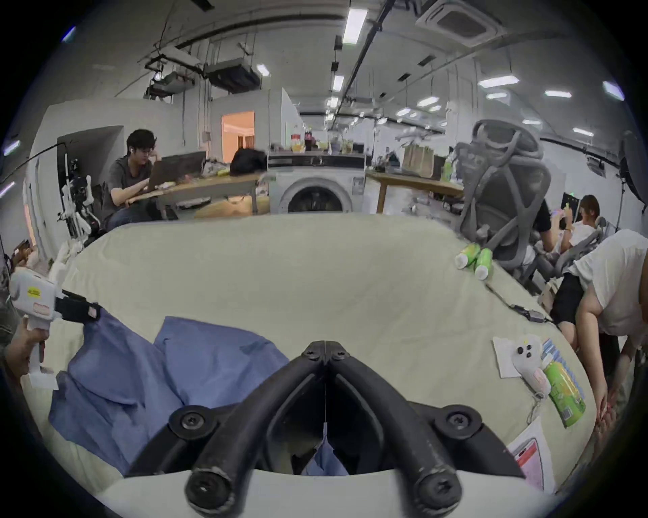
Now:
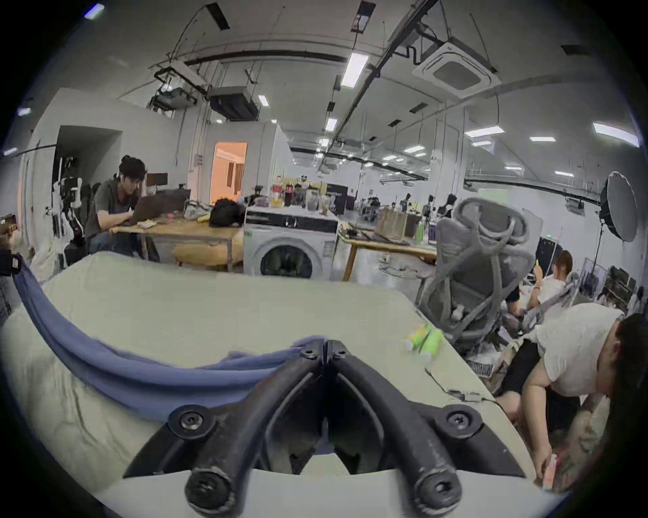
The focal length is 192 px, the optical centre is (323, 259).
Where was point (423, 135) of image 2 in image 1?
[435, 87]
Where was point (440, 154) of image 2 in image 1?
[455, 105]
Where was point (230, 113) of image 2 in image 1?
[231, 85]
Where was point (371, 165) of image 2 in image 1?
[384, 121]
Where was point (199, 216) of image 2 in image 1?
[219, 170]
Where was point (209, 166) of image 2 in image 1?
[219, 141]
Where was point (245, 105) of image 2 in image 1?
[245, 75]
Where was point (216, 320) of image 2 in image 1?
[247, 249]
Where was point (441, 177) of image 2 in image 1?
[459, 130]
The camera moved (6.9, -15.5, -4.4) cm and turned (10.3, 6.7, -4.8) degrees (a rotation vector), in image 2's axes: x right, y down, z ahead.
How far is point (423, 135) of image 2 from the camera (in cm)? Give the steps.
Match in image 1: (435, 87)
Lens distortion: too large to triangulate
Depth by eye ≈ 538.1 cm
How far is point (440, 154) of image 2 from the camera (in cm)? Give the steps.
Match in image 1: (455, 105)
Lens distortion: too large to triangulate
Depth by eye ≈ 483.5 cm
